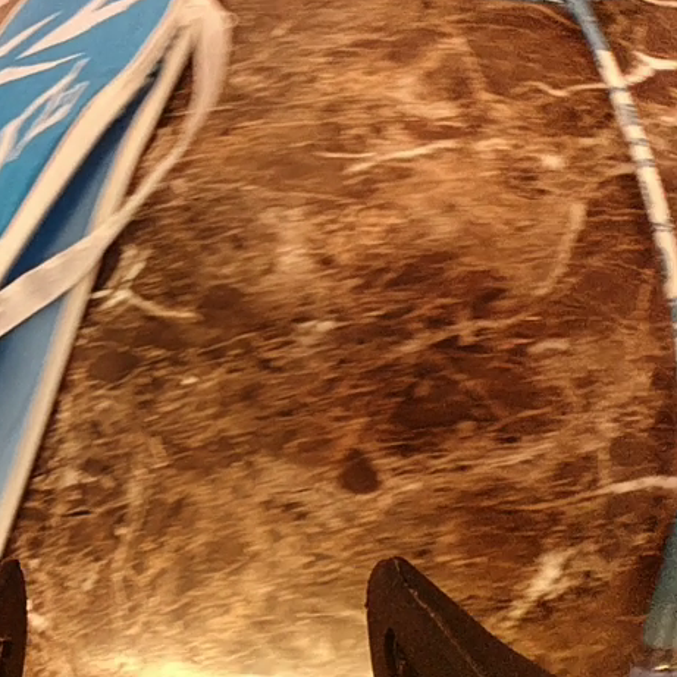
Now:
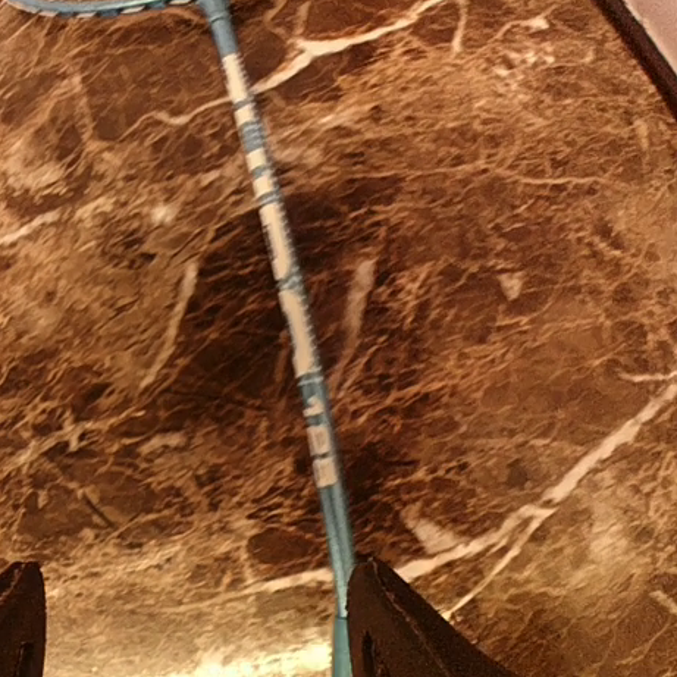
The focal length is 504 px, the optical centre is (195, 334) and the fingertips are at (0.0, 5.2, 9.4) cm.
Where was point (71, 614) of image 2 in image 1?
[423, 511]
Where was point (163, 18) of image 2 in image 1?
[529, 10]
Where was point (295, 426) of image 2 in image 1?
[653, 347]
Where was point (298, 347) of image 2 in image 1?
[672, 277]
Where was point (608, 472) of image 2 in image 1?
out of view
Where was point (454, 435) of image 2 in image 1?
out of view
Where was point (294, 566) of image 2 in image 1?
[640, 470]
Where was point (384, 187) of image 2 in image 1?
out of view
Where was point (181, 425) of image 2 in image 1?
[566, 332]
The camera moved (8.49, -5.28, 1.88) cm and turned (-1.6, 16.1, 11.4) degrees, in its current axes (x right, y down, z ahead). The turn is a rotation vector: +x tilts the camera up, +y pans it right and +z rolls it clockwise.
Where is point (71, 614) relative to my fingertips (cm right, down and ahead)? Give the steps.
Same point in image 1: (423, 511)
Lens distortion: too large to triangulate
Depth ≈ 15.1 cm
Right of the camera ≈ -4.3 cm
Down from the camera ≈ 9.6 cm
From the fingertips = (right, down, depth) - fingertips = (-4.3, 9.6, 15.1) - (0.0, 5.2, 9.4) = (-4.3, 4.4, 5.7) cm
Would the fingertips close on that exact spot? no
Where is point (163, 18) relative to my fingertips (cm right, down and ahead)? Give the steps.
Same point in image 1: (529, 10)
Lens distortion: too large to triangulate
Depth ≈ 17.3 cm
Right of the camera ≈ -1.2 cm
Down from the camera ≈ -12.5 cm
From the fingertips = (right, down, depth) - fingertips = (-1.2, -12.5, 17.3) - (0.0, 5.2, 9.4) = (-1.2, -17.7, 7.9) cm
Would the fingertips close on that exact spot? no
